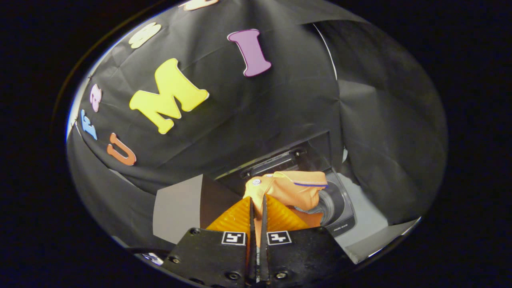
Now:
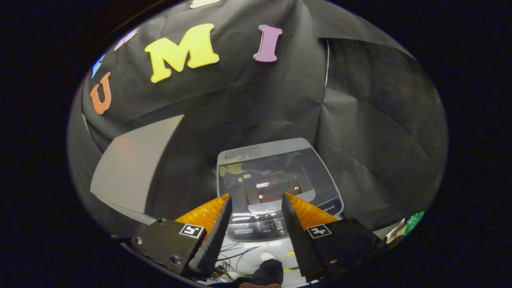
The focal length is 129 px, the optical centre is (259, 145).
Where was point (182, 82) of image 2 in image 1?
[189, 125]
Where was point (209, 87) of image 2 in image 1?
[217, 118]
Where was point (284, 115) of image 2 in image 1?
[303, 119]
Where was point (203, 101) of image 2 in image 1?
[219, 131]
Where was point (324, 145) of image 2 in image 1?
[351, 143]
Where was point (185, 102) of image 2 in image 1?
[202, 139]
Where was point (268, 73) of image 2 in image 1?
[269, 82]
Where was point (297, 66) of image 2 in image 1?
[293, 65]
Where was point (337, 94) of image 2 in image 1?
[352, 85]
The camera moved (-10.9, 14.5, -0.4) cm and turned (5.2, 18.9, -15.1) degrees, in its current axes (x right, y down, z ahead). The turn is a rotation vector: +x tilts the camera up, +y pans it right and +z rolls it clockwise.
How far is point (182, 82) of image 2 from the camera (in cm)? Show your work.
In image 1: (189, 125)
Lens distortion: too large to triangulate
Depth by eye ≈ 44.9 cm
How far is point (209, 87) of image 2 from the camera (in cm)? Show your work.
In image 1: (217, 118)
Lens distortion: too large to triangulate
Depth by eye ≈ 52.1 cm
